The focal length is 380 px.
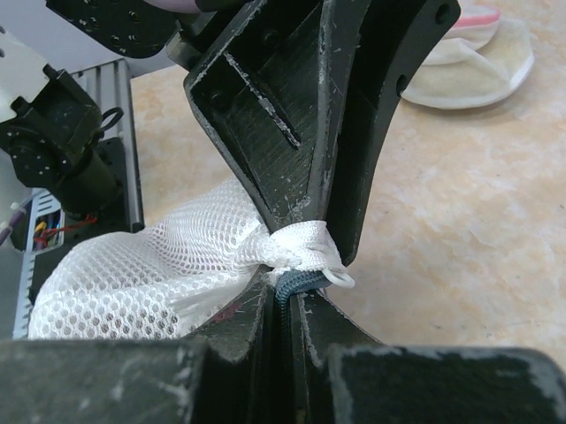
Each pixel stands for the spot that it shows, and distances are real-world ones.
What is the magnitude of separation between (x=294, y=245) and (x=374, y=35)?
0.301 ft

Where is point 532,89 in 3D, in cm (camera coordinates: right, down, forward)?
(30.6, -15.0, 45.5)

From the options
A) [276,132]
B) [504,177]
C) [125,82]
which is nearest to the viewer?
[276,132]

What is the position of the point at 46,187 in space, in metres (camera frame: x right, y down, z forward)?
(-0.227, -0.023, 0.372)

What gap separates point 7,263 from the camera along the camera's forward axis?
0.418 metres

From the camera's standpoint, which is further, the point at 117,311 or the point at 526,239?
the point at 526,239

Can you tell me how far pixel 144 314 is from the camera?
0.464 ft

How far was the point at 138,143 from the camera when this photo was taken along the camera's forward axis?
0.514 m

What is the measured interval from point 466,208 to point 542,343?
0.136 m

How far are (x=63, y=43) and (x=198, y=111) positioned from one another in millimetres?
613

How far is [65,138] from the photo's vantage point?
13.49 inches

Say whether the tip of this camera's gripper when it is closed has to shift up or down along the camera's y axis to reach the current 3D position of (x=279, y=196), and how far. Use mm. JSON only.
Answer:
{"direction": "up", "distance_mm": 26}

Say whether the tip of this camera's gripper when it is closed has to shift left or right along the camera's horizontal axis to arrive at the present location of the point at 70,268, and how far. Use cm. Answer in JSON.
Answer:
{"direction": "left", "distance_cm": 8.7}

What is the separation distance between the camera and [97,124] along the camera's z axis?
379mm

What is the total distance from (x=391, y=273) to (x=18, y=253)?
397 millimetres

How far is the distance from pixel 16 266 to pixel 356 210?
0.422 m

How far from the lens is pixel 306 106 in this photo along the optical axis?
0.120 m

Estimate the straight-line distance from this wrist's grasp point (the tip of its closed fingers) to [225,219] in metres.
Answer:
0.034

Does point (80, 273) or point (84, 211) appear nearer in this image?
point (80, 273)

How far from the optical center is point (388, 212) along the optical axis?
1.257 ft

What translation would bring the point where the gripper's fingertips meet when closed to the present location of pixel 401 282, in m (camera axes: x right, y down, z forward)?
(0.105, 0.041, 0.189)

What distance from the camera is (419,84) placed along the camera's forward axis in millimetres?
440

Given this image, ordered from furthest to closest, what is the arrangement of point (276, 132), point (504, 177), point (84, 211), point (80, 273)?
point (84, 211) → point (504, 177) → point (80, 273) → point (276, 132)

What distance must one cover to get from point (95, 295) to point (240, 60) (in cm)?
10.3

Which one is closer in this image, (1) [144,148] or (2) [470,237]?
(2) [470,237]

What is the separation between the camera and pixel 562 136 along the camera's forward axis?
1.329 feet

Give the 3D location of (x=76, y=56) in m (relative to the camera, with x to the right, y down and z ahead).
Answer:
(-0.338, -0.255, 0.634)
